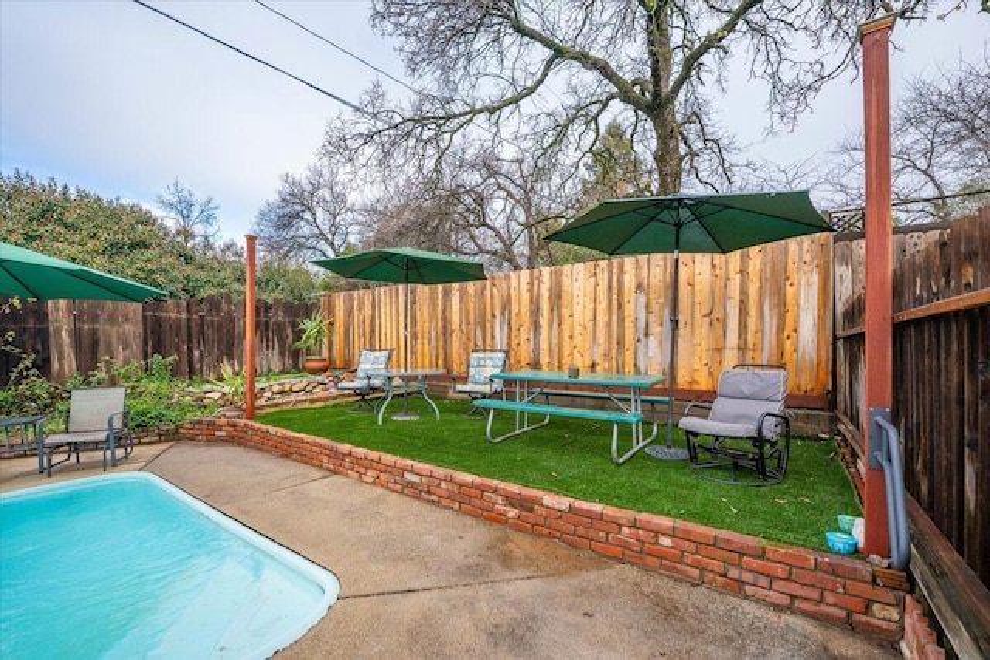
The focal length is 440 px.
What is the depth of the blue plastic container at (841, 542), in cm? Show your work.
Edge pixels: (825, 543), (857, 543)
Physical size ≈ 14.8 cm
Size in the image = 857 − 825 = 32 px
Depth = focal length × physical size ÷ size in the image = 440 × 14.8 ÷ 32 = 203.5 cm
